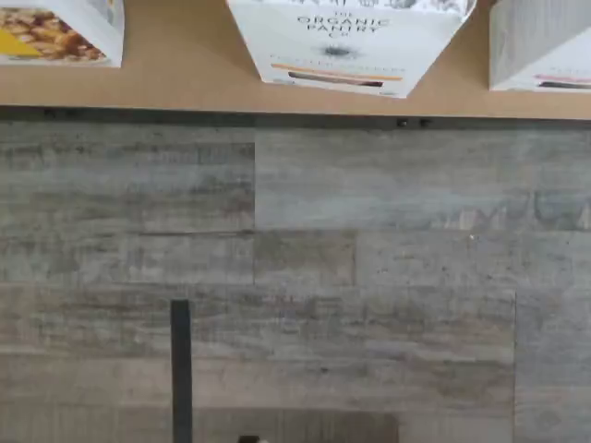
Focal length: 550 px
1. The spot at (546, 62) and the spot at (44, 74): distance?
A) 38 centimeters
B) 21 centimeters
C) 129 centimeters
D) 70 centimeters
A) 38 centimeters
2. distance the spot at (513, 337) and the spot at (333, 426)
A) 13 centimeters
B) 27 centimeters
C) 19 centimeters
C) 19 centimeters
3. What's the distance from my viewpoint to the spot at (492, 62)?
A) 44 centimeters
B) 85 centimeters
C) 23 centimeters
A) 44 centimeters
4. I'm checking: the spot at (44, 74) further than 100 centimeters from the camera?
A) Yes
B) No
B) No
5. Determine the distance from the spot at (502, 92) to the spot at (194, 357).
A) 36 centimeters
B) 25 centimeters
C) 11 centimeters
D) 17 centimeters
A) 36 centimeters
